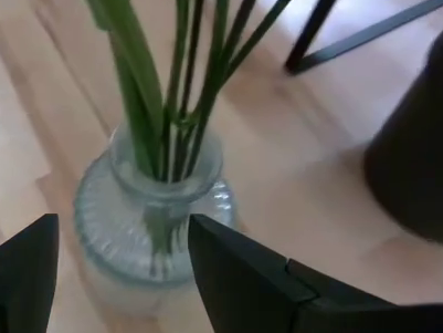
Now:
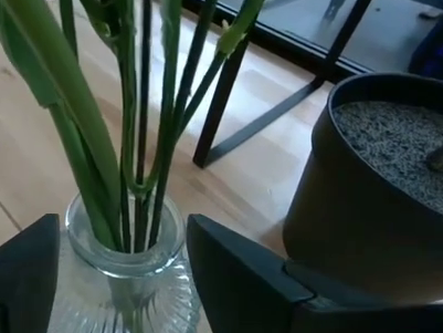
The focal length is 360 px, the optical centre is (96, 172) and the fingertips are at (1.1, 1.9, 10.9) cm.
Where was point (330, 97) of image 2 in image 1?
out of view
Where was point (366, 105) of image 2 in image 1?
out of view
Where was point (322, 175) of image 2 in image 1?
[428, 97]
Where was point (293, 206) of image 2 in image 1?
[384, 127]
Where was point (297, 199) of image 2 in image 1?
[391, 121]
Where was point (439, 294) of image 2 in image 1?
out of view
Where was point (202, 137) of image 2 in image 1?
[299, 42]
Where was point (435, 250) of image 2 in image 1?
out of view
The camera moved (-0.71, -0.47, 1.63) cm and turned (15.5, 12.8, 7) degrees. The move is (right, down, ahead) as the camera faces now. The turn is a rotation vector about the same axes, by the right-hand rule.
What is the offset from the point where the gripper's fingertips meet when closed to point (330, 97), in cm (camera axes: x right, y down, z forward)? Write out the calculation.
In image 1: out of view, so can't triangulate
Depth by eye ≈ 18.6 cm
Right of the camera ≈ 12.3 cm
Down from the camera ≈ -3.9 cm
Offset = (right, down, depth) - fingertips = (12.3, -3.9, 18.6) - (1.1, 1.9, 10.9) = (11.2, -5.8, 7.7) cm
If I closed now, would that point be between the fingertips? no
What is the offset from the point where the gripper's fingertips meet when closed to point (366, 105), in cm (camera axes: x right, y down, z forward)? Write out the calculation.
In image 1: out of view, so can't triangulate
Depth by eye ≈ 21.0 cm
Right of the camera ≈ 16.0 cm
Down from the camera ≈ -3.9 cm
Offset = (right, down, depth) - fingertips = (16.0, -3.9, 21.0) - (1.1, 1.9, 10.9) = (14.9, -5.8, 10.1) cm
If I closed now, would that point be between the fingertips? no
